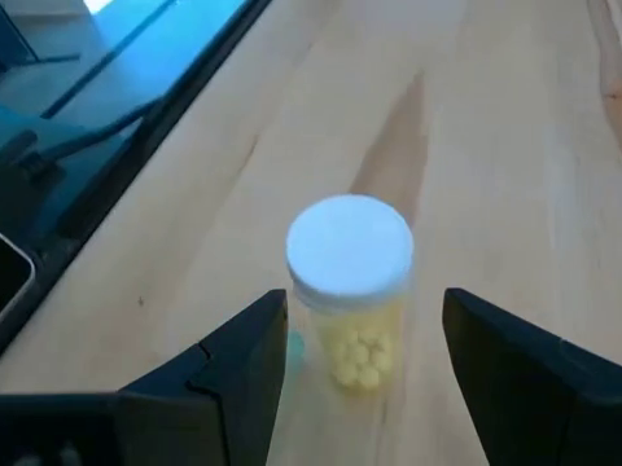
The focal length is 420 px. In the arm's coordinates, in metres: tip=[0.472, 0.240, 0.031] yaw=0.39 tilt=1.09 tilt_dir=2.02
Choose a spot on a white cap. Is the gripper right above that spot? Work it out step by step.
White cap: pixel (347, 238)
Spot straight below the gripper: (373, 304)
Gap right in the image ≈ -0.004 m
Gap up in the image ≈ 0.000 m
Image right, in the arm's axes = (cos(yaw), sin(yaw)) = (cos(0.39), sin(0.39)) = (0.925, 0.380)
Image up, in the arm's axes = (-sin(yaw), cos(yaw)) = (-0.380, 0.925)
Move = gap right × image right + gap up × image up = -0.004 × (0.925, 0.380) + 0.000 × (-0.380, 0.925) = (-0.004, -0.002) m
Goal = tip + move = (0.472, 0.240) + (-0.004, -0.002) = (0.468, 0.238) m
Distance to move = √((-0.004)² + (-0.002)²) = 0.004 m
Lined up (within 0.02 m)? 0.004 < 0.02, so yes
